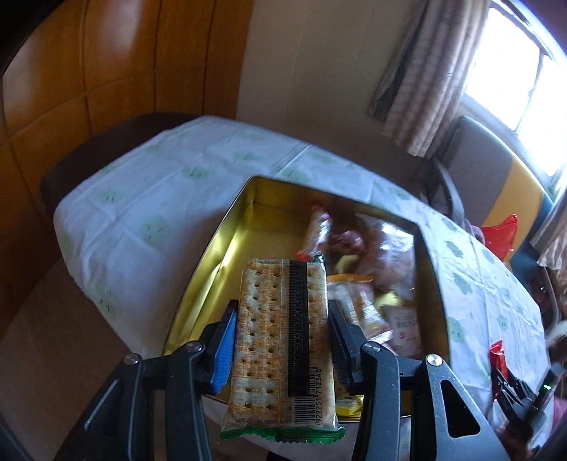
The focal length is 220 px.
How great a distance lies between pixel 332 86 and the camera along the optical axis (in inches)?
42.22

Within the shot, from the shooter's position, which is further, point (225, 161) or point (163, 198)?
point (225, 161)

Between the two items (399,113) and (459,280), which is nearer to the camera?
(459,280)

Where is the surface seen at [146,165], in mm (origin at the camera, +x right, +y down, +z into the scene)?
(-284, -173, 370)

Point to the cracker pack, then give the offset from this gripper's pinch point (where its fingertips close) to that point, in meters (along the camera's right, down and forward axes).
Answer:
(281,340), offset (0.000, 0.009, -0.036)

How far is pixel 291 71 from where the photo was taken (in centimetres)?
110.6

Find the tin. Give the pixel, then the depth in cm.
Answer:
(198, 284), 20.2 cm

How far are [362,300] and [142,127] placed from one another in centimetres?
75.1

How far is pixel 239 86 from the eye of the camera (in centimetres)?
131.7

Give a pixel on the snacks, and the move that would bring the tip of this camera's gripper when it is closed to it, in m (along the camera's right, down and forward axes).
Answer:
(368, 255), offset (0.106, -0.024, 0.120)

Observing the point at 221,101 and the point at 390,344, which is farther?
the point at 221,101

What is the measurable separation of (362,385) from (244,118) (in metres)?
1.834

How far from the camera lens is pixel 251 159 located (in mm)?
428

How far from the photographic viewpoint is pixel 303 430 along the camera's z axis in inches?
2.57

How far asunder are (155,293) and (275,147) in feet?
1.357

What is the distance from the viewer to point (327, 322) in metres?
0.100

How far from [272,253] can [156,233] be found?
0.545 feet

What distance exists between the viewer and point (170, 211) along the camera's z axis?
299mm

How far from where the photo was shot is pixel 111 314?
19.2 centimetres

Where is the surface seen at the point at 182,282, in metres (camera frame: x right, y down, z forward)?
(-0.115, 0.041, 0.232)
